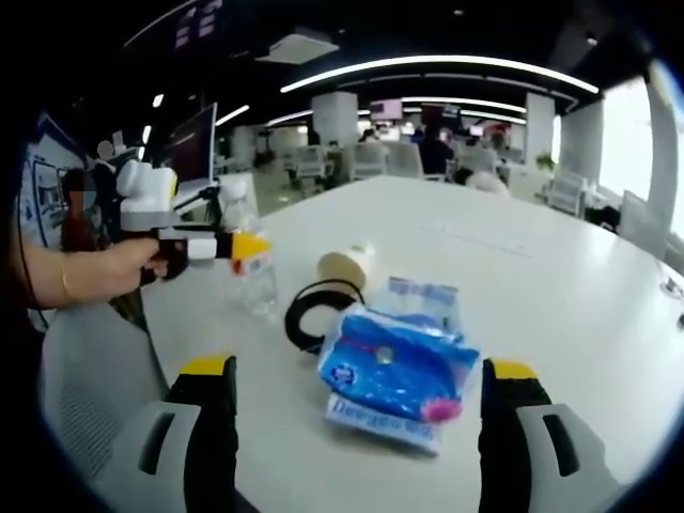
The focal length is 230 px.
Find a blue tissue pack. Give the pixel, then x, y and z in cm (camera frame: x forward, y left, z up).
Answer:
[402,370], at (18.1, -4.3, -9.6)

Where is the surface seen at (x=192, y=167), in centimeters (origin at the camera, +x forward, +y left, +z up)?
(52.3, 49.5, 28.9)

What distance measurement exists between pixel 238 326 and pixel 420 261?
0.32m

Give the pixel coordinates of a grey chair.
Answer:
(97,374)

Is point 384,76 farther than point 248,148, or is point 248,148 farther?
point 248,148

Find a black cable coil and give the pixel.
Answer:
(309, 315)

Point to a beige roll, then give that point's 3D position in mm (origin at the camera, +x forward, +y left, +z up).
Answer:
[344, 263], at (303, 12, -3)

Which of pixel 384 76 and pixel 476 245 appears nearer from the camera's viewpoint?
pixel 476 245

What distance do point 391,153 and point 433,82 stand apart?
11.879ft

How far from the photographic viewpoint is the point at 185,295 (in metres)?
0.34

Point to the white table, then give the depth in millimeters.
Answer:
(524,278), 331 millimeters

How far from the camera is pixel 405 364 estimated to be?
184mm

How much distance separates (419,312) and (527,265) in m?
0.29

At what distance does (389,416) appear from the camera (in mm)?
155

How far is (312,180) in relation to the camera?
398.4 centimetres

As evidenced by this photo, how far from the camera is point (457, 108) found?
2.50 meters

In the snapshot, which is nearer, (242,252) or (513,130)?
(242,252)

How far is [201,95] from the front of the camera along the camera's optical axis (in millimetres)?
474

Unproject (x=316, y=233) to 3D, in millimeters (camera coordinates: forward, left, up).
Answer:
(528, 88, 66)

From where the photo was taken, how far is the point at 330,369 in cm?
17.5

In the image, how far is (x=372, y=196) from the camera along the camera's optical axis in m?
0.78

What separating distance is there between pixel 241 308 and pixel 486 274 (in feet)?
1.35
